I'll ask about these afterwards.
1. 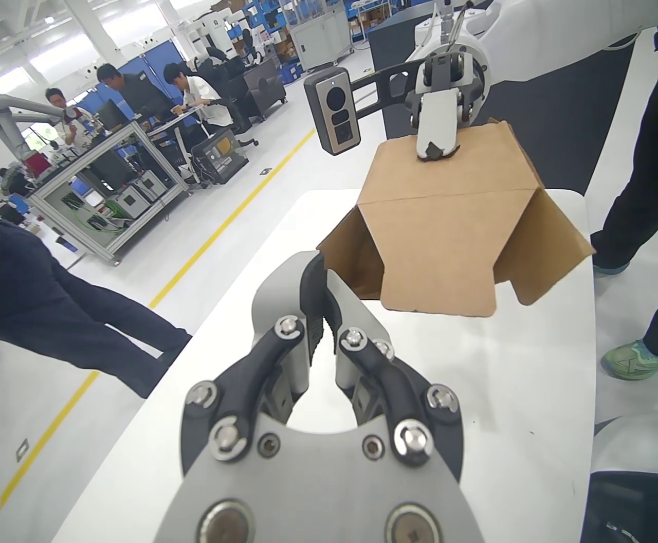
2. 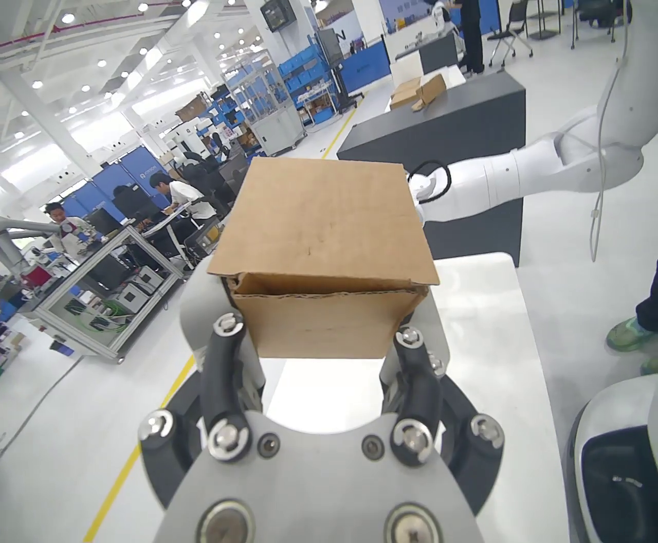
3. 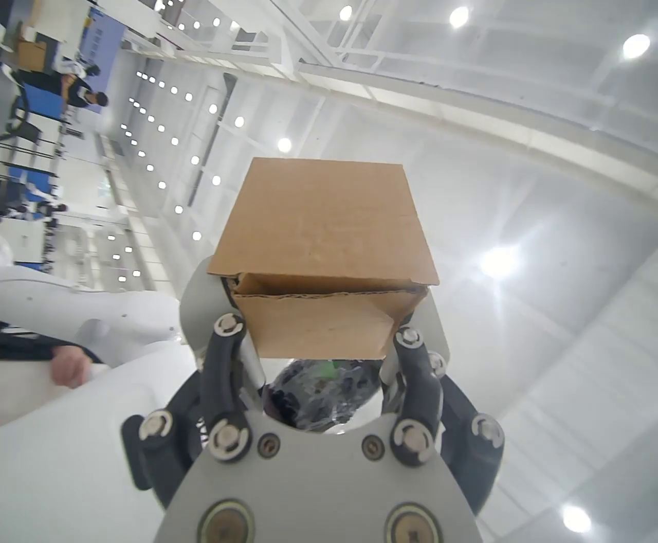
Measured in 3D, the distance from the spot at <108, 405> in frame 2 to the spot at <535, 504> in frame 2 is 296 centimeters.
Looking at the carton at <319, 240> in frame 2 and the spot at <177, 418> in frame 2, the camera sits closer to the spot at <177, 418> in frame 2.
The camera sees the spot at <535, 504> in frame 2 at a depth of 32 centimeters.
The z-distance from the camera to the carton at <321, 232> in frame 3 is 10 centimeters.
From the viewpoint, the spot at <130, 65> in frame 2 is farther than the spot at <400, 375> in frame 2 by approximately 518 centimeters.
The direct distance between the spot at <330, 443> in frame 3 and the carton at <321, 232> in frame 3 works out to 7 centimeters.
